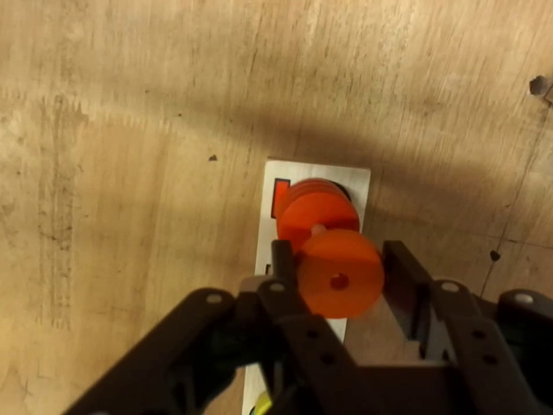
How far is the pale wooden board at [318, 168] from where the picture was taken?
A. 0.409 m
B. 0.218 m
B

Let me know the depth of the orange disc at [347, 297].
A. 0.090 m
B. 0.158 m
B

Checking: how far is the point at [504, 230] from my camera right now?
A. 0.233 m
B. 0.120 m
A

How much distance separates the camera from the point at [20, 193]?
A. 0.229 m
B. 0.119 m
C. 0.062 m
A

